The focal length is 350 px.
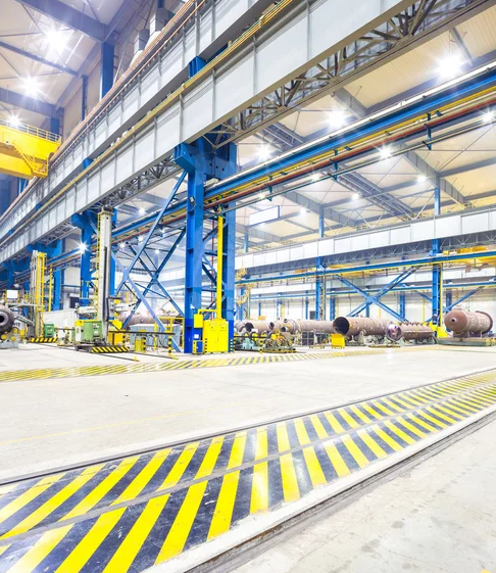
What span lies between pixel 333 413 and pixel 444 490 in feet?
7.05

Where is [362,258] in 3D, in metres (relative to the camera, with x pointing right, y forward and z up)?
(7.75, 23.68, 1.85)

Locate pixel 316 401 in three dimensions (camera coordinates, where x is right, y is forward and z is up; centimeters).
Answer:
(106, 535, -177)

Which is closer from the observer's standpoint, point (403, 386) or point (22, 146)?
point (403, 386)

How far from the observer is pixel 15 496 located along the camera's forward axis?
2.48 metres

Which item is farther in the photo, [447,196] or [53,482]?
[447,196]

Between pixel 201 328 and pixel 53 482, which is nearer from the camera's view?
pixel 53 482

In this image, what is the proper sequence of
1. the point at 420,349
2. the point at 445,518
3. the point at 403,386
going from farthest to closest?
the point at 420,349
the point at 403,386
the point at 445,518

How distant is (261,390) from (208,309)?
7.52 meters

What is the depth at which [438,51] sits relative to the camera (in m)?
13.2

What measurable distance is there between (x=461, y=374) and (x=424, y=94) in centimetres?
674

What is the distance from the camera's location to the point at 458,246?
19.7 meters

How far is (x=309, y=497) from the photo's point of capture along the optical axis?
8.01 feet

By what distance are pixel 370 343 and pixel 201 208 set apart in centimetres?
1385

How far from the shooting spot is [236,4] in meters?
11.0

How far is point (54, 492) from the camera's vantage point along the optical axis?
8.34ft

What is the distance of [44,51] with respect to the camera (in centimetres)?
2327

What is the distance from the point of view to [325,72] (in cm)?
907

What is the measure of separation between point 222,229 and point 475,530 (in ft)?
43.2

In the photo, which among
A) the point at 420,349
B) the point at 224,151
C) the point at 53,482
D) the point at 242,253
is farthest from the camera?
the point at 242,253

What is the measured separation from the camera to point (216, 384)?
267 inches

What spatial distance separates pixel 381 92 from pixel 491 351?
13.1 m

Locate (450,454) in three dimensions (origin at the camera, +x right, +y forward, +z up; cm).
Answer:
(197, 336, -162)
